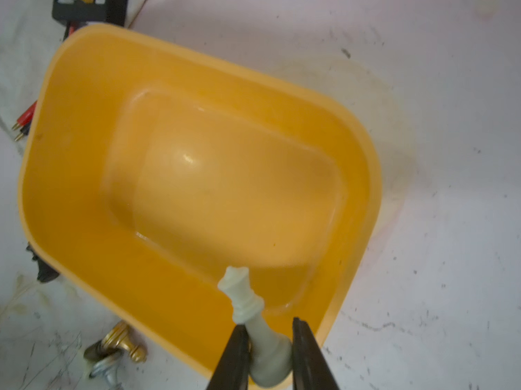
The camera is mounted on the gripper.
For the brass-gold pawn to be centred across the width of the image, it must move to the right.
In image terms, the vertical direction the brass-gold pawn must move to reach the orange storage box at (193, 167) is up.
